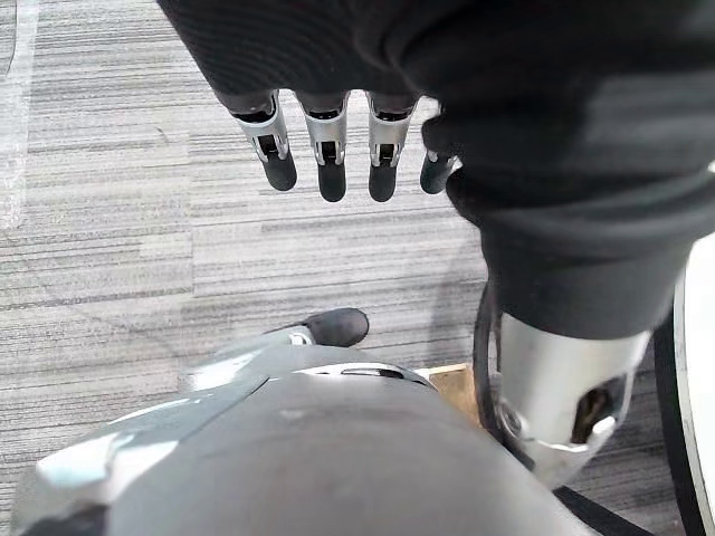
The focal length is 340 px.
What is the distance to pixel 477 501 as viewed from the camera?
8.0cm

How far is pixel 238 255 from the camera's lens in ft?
1.912

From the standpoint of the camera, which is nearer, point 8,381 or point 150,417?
point 150,417

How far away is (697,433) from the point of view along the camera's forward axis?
25.1 centimetres

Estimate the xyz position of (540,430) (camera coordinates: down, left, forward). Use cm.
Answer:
(3.7, -4.2, 8.3)

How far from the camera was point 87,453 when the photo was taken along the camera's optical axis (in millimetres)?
121

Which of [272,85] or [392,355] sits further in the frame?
[392,355]

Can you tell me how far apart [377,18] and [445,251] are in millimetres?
576

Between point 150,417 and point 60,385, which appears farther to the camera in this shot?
point 60,385

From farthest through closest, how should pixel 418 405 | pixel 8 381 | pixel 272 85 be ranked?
pixel 8 381
pixel 418 405
pixel 272 85

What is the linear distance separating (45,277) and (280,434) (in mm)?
679

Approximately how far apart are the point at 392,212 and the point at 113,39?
2.047ft

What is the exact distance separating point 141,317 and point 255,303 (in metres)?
0.185

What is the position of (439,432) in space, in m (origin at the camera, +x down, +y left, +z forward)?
(0.048, -0.022, 0.104)

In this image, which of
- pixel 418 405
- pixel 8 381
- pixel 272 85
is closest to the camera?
pixel 272 85

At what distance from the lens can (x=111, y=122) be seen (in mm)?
608

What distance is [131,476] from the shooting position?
0.353 ft

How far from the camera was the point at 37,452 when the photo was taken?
0.521 meters

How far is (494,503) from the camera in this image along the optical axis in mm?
80

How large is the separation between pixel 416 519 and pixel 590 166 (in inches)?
3.12

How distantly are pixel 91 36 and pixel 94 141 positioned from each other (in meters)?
0.223

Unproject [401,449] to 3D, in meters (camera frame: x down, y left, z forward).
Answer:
(0.049, -0.010, 0.097)

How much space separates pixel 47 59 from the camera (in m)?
0.621
